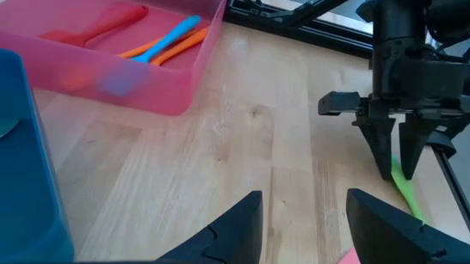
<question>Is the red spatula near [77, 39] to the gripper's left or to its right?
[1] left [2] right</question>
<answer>1</answer>
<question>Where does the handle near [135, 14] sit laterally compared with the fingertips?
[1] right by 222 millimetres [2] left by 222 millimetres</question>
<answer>2</answer>
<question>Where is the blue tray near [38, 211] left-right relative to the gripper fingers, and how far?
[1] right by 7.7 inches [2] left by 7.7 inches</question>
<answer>2</answer>
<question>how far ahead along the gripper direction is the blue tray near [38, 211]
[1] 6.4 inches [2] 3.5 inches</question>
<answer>2</answer>
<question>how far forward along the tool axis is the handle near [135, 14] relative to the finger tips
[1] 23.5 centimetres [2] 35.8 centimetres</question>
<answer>2</answer>
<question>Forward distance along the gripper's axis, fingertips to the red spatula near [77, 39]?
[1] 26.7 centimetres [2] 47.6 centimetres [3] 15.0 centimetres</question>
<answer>1</answer>
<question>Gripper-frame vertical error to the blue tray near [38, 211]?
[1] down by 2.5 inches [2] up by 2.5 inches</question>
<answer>1</answer>
